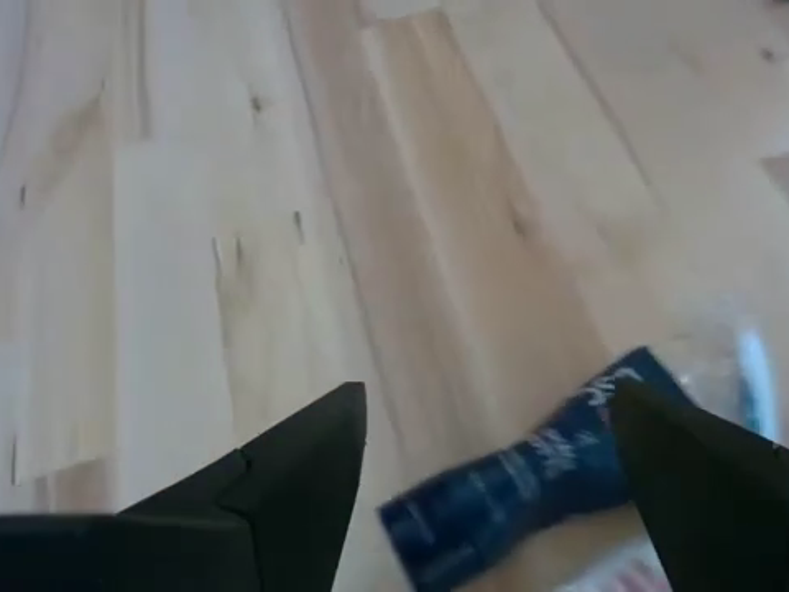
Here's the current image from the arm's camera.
distance left right from fingers to the navy tube located at (530, 484), in m? Leave out the unit. Use signs: + is right.
0.012

Please estimate how far the navy tube located at (530, 484) lies ahead of the gripper tips along its pointing axis. (in m) Leave out the unit.
0.021

My hand camera: how far up or down to the navy tube located at (530, 484) from my aim, in m? Leave out the unit. Use signs: + is up.
-0.039

